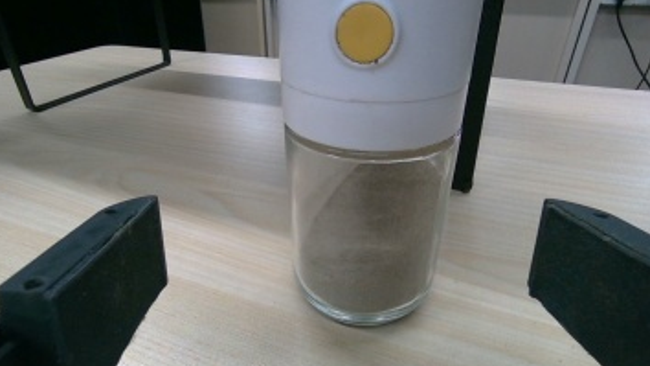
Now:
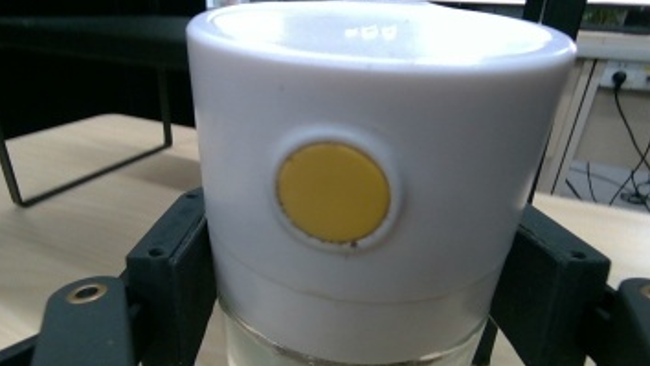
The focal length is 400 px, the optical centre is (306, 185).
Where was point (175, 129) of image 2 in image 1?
[173, 52]
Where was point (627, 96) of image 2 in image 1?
[628, 13]
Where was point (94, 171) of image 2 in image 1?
[99, 85]
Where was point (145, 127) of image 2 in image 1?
[144, 52]
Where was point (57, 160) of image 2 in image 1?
[62, 79]
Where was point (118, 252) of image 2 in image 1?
[132, 136]
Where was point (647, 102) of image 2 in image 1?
[649, 18]
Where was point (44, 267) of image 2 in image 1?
[64, 148]
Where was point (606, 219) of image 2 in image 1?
[592, 97]
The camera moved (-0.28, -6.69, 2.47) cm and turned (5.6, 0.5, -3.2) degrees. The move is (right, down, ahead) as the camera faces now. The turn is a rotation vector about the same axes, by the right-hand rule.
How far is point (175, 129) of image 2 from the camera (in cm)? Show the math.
In image 1: (173, 52)
Lens distortion: small
With the camera's turn undone = (173, 52) rotated by (-5.6, -0.5, 3.2) degrees = (179, 87)
Disparity in y = 87 - 129 = -42 px
Pixels from centre = 87 - 185 = -98 px
Depth = (focal length * move down - pixels from centre * move ahead) / disparity = (400 * (-6.69) - (-98) * 2.47) / (-42) = (-2676 - (-242.06)) / (-42) = -2433.94 / (-42) = 58.0 cm
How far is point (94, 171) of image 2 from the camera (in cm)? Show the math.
In image 1: (99, 85)
Lens distortion: small
With the camera's turn undone = (99, 85) rotated by (-5.6, -0.5, 3.2) degrees = (104, 114)
Disparity in y = 114 - 171 = -57 px
Pixels from centre = 114 - 185 = -71 px
Depth = (focal length * move down - pixels from centre * move ahead) / disparity = (400 * (-6.69) - (-71) * 2.47) / (-57) = (-2676 - (-175.37)) / (-57) = -2500.63 / (-57) = 43.9 cm
